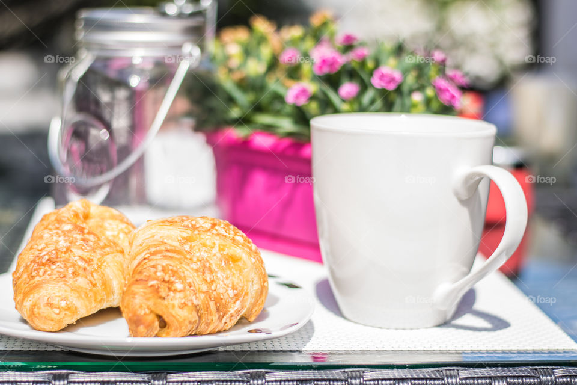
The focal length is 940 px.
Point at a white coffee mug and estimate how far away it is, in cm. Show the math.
Position in the image: (406, 212)
Edge pixels: (401, 115), (413, 328)
Apparent span = √((413 − 401)² + (328 − 115)²) = 213 px
Physical span ≈ 11.7 cm
Depth = focal length × physical span / apparent span = 940 × 11.7 / 213 = 51.6 cm
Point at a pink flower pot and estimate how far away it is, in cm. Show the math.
Position in the image: (267, 190)
Edge pixels: (228, 129), (320, 261)
Apparent span = √((320 − 228)² + (261 − 129)²) = 161 px
Physical span ≈ 11.2 cm
Depth = focal length × physical span / apparent span = 940 × 11.2 / 161 = 65.4 cm
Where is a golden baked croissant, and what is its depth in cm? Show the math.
Position in the image: (191, 278)
Edge pixels: (125, 289), (263, 265)
Apparent span = √((263 − 125)² + (289 − 265)²) = 140 px
Physical span ≈ 7.0 cm
Depth = focal length × physical span / apparent span = 940 × 7.0 / 140 = 47.0 cm
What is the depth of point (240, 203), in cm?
67.5
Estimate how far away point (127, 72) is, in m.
0.74
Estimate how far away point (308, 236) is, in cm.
63.8
